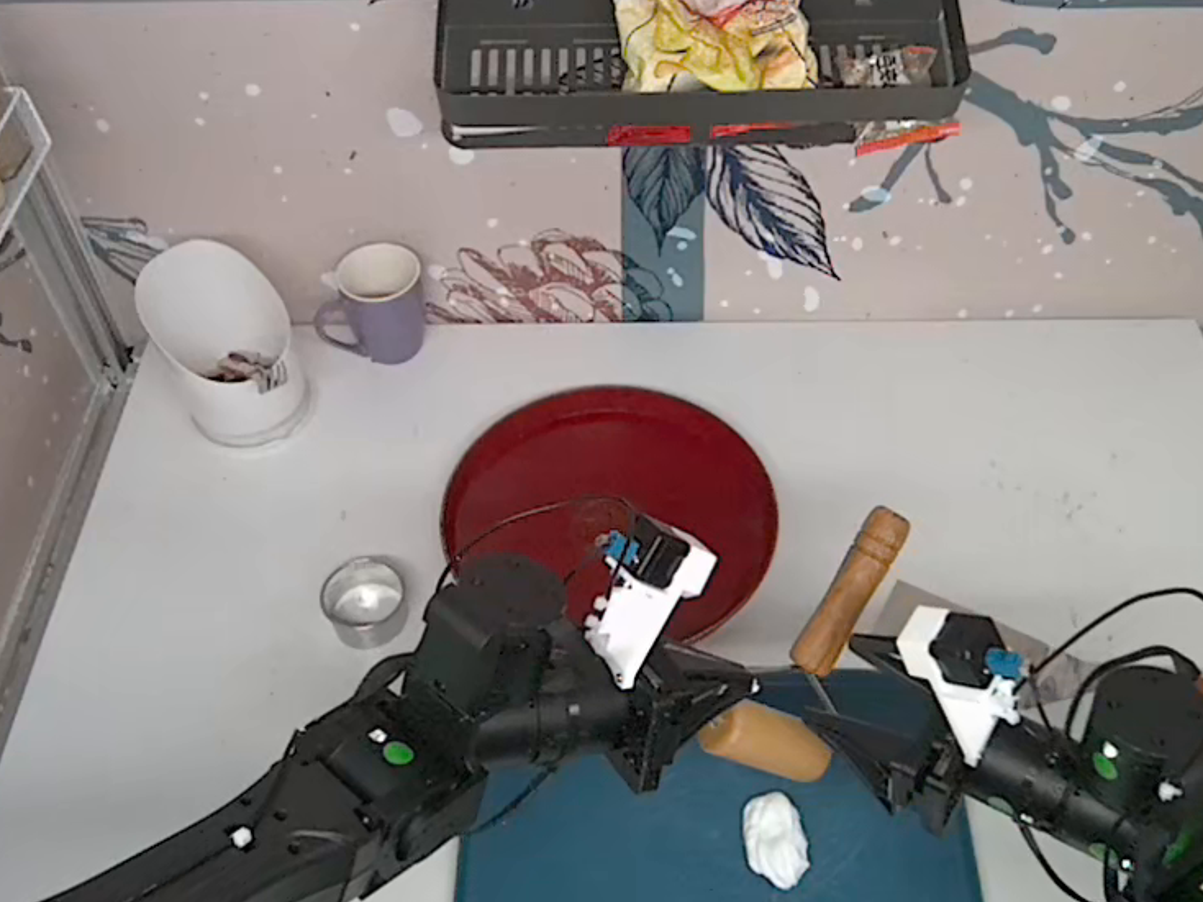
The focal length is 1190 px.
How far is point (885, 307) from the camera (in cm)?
126.1
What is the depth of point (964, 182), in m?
1.174
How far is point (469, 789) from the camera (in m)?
0.607
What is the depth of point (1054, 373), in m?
1.212
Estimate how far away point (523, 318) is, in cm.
126.9
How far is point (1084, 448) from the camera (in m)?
1.147
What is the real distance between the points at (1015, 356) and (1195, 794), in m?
0.718
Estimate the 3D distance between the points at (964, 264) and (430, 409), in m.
0.570
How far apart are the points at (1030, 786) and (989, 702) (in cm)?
6.0
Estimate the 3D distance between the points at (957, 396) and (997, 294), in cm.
13.4
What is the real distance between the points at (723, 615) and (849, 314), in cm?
42.1
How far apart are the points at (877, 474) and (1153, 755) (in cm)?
54.1
